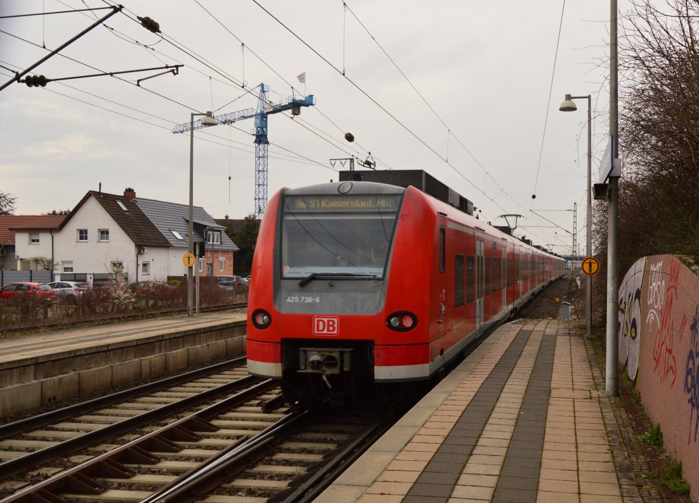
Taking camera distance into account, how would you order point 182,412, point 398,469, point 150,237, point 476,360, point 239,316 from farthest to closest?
1. point 150,237
2. point 239,316
3. point 476,360
4. point 182,412
5. point 398,469

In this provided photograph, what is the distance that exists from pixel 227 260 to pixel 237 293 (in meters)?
21.5

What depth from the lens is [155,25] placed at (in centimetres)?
1142

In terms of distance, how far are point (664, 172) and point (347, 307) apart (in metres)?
6.16

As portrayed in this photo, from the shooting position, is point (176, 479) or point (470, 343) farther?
point (470, 343)

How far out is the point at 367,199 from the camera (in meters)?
8.75

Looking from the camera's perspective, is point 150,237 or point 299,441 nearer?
point 299,441

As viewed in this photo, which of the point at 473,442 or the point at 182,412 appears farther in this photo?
the point at 182,412

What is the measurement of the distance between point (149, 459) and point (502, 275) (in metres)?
12.8

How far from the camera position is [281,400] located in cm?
1002

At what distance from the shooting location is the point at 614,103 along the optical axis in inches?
359

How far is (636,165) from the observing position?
12.8 m

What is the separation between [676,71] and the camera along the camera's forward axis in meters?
8.52

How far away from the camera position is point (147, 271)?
47307mm

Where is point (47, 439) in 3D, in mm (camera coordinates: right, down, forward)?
(-3747, 2326, 8458)

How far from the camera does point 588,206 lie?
63.7 ft

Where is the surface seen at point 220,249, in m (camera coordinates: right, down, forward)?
(-10.67, -0.20, 56.50)

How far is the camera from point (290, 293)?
8357mm

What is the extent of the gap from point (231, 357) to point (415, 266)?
32.5 feet

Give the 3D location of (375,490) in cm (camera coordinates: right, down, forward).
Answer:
(19, 172, 493)

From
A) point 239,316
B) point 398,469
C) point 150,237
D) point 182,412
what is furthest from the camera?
point 150,237

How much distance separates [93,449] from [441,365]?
448 centimetres

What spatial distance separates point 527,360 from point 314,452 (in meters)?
5.84
